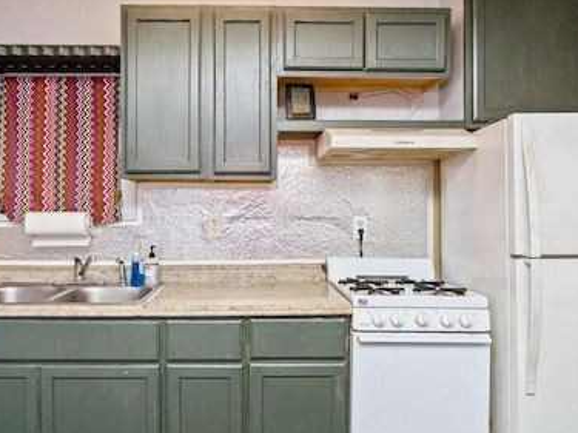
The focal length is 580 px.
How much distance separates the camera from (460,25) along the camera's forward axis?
2.68 meters

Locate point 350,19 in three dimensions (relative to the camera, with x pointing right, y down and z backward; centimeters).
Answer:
(27, -87, -259)

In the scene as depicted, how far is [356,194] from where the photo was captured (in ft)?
9.64

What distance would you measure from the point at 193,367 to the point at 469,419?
3.48 feet

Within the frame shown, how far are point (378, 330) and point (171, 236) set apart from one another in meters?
1.19

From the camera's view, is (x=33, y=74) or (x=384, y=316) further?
(x=33, y=74)

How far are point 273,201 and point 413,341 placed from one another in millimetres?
1049

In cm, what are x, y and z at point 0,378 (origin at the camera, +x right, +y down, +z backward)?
(-109, 61, -211)

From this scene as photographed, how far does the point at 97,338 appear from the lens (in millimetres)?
2136

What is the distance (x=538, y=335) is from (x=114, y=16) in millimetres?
2376

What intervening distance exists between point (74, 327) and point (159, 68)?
117cm

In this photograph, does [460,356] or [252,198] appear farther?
[252,198]

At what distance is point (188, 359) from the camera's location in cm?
217

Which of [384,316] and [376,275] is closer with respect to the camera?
[384,316]

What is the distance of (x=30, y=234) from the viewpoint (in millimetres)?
2784

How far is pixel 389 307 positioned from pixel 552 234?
2.02 ft

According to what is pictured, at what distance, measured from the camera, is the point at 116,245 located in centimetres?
284

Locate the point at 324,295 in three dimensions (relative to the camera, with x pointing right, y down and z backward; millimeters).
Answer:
(147, 336, -2466)

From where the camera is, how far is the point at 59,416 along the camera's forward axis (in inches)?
83.8

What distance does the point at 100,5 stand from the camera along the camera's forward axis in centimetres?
285

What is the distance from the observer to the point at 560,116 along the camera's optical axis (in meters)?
2.07
